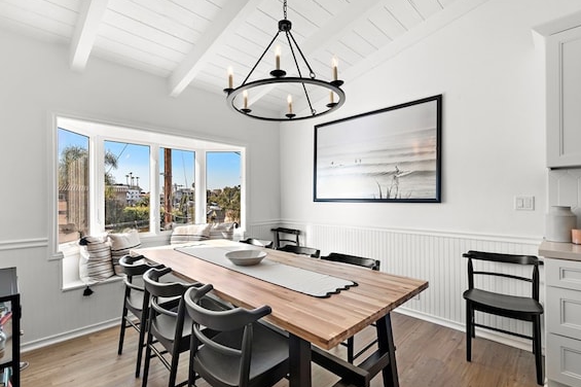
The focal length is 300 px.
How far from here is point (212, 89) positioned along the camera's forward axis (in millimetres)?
3635

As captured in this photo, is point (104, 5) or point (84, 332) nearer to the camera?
point (104, 5)

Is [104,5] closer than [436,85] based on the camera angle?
Yes

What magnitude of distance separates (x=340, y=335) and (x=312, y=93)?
138 inches

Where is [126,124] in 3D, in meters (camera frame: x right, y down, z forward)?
(-1.65, -0.70, 2.94)

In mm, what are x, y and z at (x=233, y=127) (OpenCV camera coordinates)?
(-759, -881, 3940)

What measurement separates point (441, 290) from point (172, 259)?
2531 millimetres

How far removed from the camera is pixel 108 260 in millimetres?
2917

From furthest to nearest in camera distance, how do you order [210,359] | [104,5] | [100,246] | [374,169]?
[374,169] > [100,246] > [104,5] > [210,359]

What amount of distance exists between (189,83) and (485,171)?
3149mm

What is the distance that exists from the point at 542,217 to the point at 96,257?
3953 millimetres

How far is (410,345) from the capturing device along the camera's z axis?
2.57 metres

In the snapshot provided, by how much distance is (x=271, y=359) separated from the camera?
143 centimetres

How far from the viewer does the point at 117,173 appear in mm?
3428

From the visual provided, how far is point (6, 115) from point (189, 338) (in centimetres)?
229

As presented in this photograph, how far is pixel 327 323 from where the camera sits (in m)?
1.20

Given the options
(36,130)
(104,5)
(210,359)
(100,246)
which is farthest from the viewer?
(100,246)

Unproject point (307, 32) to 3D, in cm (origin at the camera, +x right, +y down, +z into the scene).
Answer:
(17, -158, 295)

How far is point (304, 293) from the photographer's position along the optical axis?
5.09 ft

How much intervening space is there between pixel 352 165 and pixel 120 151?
9.12 feet

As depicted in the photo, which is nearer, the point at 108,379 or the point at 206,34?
the point at 108,379

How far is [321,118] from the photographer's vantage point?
13.2ft

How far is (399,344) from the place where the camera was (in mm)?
2590
